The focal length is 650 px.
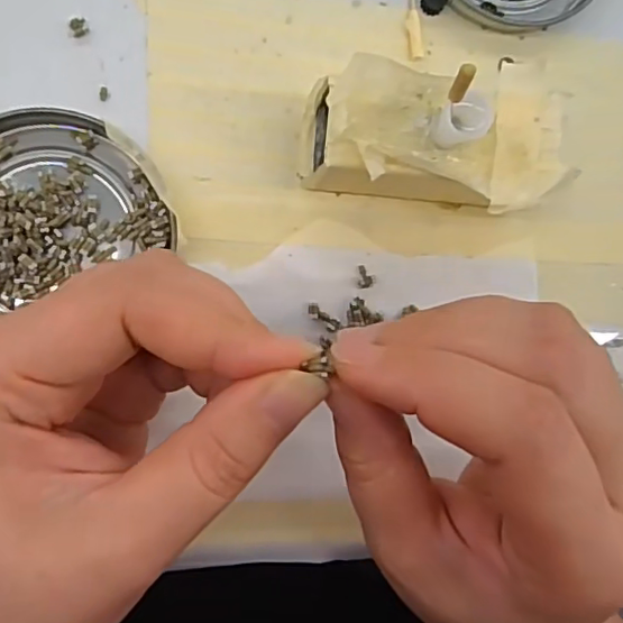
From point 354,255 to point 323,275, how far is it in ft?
0.043

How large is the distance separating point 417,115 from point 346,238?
0.164 ft

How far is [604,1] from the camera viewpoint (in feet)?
0.844

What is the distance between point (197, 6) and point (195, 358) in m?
0.146

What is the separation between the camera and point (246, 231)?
0.224 metres

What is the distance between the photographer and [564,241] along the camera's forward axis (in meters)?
0.248

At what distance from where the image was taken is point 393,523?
0.162 metres

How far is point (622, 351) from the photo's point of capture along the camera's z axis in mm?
251

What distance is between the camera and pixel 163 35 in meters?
0.222

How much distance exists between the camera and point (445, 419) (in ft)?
0.430

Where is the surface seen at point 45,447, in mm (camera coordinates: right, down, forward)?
(-60, 30, 143)

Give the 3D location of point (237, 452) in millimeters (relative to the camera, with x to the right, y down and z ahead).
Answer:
(-16, 30, 140)

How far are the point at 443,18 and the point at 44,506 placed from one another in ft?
0.699

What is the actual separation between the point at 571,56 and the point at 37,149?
201 millimetres

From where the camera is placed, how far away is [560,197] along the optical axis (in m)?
0.249

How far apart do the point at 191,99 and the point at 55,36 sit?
5.0 centimetres

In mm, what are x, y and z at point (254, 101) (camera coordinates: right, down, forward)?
(-21, -75, 228)

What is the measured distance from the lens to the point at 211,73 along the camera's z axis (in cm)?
22.5
